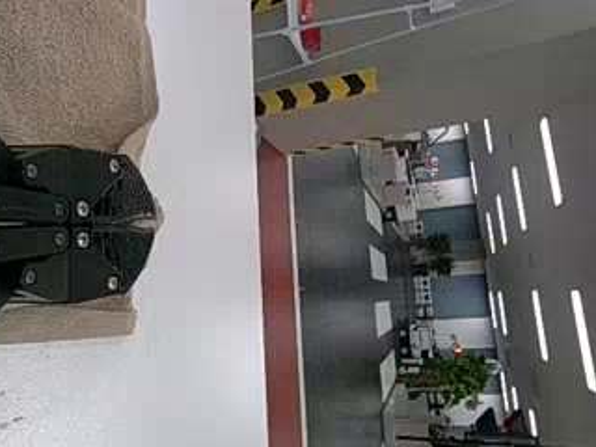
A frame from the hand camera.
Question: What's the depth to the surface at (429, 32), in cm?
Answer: It's roughly 200.4 centimeters from the lens.

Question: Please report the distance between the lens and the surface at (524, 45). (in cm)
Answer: It's about 185.8 centimeters away.

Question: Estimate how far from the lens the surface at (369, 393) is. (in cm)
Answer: The camera is 515.7 centimeters from the surface at (369, 393).

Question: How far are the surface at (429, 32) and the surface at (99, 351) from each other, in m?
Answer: About 2.190 meters.

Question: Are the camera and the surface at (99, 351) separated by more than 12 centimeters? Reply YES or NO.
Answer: YES

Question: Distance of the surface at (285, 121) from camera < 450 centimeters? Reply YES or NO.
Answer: YES

